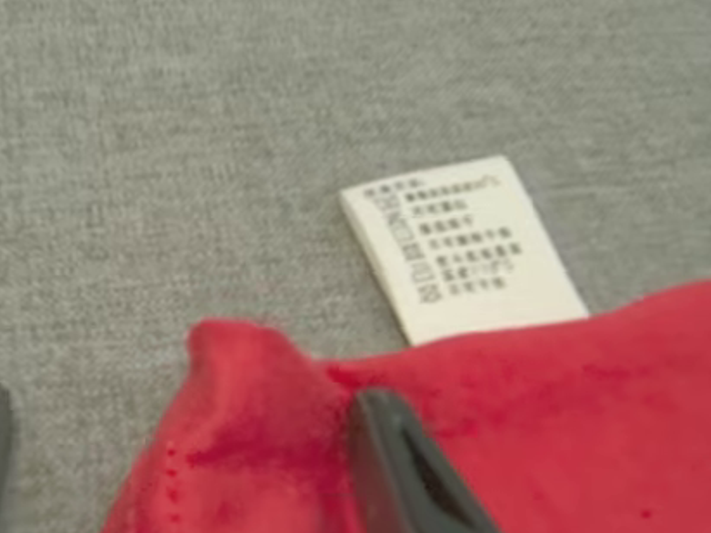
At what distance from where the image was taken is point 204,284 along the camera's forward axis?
0.381ft

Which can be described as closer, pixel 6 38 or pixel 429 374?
pixel 429 374

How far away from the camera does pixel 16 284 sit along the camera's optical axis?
4.31 inches

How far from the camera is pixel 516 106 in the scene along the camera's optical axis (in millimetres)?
153

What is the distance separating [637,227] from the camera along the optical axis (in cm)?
14.0

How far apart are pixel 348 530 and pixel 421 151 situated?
0.064 meters

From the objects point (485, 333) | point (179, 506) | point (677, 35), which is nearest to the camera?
point (179, 506)

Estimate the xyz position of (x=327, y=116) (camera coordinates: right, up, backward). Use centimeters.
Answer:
(-0.5, 2.4, -14.3)

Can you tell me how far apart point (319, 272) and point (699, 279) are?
2.15 inches

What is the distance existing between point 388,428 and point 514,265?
39 mm

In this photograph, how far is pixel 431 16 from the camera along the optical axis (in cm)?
16.6

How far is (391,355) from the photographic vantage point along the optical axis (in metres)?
0.113

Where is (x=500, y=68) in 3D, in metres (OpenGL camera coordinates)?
(0.024, 0.033, -0.159)

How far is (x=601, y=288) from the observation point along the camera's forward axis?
0.428 ft

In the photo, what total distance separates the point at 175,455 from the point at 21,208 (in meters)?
0.046

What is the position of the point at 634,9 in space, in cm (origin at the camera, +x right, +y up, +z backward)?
(5.0, 4.7, -17.8)

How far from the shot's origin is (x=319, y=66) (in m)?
0.151

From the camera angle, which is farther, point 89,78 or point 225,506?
point 89,78

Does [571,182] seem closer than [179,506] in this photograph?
No

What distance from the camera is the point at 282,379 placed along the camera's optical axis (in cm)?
10.5

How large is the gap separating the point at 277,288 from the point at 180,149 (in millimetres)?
30

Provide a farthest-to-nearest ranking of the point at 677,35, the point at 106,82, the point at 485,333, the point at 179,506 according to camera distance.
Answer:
1. the point at 677,35
2. the point at 106,82
3. the point at 485,333
4. the point at 179,506
